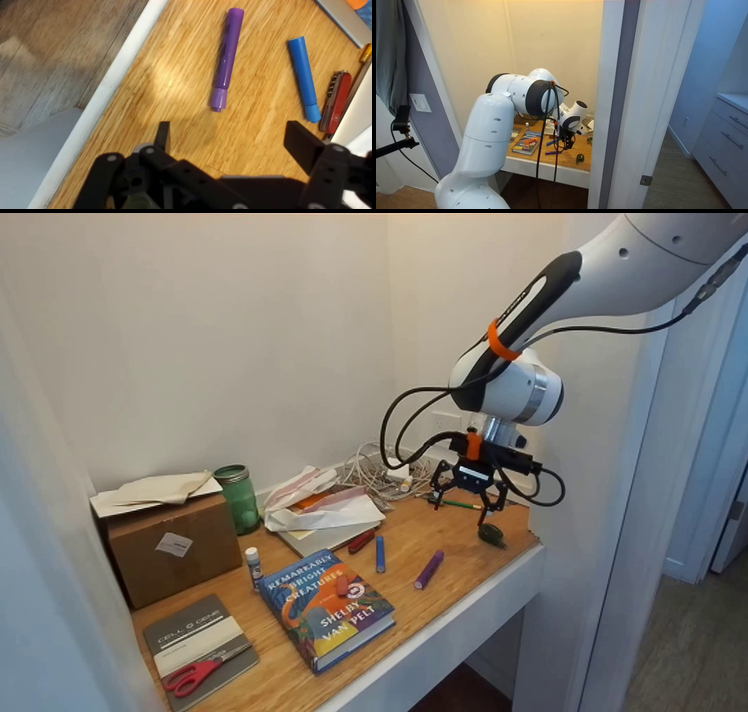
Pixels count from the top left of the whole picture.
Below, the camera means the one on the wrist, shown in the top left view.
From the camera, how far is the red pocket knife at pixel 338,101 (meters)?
0.306 m
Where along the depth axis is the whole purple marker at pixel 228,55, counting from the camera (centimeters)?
24.7 cm
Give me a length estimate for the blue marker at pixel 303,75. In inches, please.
4.8 in
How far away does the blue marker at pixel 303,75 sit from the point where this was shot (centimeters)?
28.5 cm
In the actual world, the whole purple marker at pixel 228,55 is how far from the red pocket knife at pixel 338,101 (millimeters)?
187 mm
